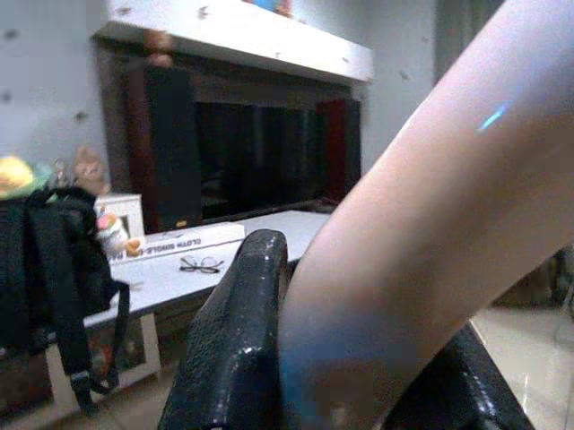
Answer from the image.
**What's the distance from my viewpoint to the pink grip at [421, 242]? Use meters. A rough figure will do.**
Somewhere near 0.07 m.

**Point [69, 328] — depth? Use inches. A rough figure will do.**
Looks like 24 in.

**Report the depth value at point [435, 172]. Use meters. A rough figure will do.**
Looks like 0.06 m.

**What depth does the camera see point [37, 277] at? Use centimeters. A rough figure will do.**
Roughly 60 cm.

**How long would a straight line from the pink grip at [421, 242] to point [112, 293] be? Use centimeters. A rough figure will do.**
Roughly 81 cm.

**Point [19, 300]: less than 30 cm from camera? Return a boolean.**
False

